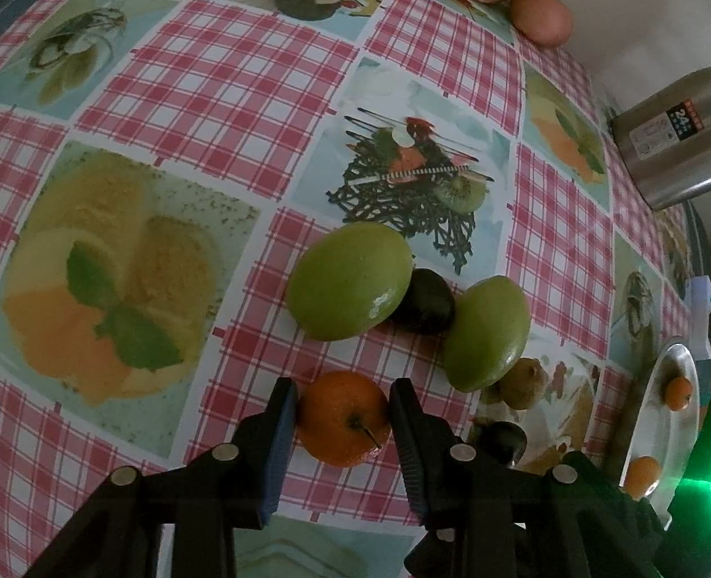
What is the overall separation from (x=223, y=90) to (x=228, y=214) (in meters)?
0.07

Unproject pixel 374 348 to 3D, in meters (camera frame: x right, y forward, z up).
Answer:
(0.008, 0.153, -0.026)

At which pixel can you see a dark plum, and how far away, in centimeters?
(424, 301), 14.3 centimeters

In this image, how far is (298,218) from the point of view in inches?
5.99

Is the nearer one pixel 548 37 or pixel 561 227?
pixel 561 227

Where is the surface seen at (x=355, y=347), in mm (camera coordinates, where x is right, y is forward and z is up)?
(0, 150, -26)

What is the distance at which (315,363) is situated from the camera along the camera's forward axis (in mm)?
143

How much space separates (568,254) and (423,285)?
0.14 m

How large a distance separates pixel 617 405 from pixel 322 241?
0.27 m

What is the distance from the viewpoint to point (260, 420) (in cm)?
9.2

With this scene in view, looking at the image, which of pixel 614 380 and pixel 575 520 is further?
pixel 614 380

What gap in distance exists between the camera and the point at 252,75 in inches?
6.18

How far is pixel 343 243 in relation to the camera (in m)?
0.12

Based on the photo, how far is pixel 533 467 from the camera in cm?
17.2

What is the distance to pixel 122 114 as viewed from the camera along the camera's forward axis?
0.429 ft

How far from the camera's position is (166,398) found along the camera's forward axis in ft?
0.39

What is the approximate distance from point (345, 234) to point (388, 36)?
174 millimetres

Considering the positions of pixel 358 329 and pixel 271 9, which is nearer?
pixel 358 329
